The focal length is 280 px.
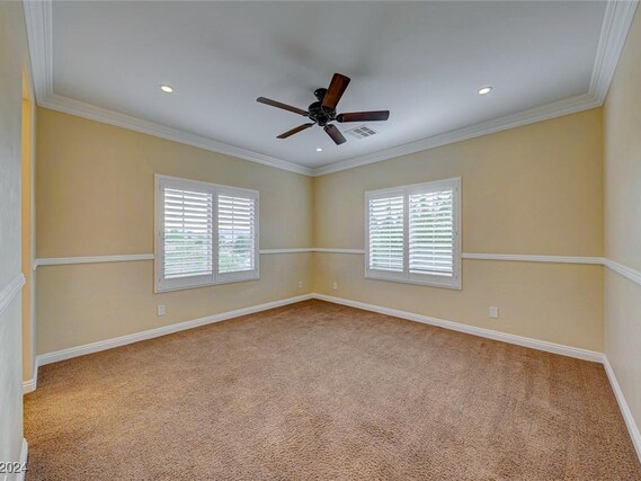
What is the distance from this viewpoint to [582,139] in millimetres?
2867

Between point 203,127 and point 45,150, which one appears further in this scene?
point 203,127

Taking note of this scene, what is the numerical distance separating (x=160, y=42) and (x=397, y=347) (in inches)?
140

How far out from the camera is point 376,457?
1.63 meters

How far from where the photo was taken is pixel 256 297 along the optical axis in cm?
476

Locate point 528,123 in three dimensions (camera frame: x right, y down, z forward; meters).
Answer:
(2.37, -1.33, 3.18)

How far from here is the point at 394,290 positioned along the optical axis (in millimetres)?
4441

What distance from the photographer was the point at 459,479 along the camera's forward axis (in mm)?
1483

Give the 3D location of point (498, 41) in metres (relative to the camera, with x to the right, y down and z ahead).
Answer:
(1.30, -1.46, 2.04)

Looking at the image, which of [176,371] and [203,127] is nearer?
[176,371]

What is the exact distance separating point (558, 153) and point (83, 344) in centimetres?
550

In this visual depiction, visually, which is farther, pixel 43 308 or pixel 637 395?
pixel 43 308

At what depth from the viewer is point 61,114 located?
2945 mm

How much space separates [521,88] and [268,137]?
2955 millimetres

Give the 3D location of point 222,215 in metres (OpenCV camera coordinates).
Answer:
(-1.48, -0.38, 4.28)

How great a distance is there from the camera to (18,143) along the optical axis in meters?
1.49

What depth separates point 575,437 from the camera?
5.83ft

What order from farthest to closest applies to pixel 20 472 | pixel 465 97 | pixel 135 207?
1. pixel 135 207
2. pixel 465 97
3. pixel 20 472

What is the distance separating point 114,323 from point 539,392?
4.29 metres

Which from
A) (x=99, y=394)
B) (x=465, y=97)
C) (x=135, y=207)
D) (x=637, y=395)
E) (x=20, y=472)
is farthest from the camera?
(x=135, y=207)

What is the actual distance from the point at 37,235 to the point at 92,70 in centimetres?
167

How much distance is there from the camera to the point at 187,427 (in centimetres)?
191

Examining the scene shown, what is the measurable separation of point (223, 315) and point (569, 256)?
4.42m
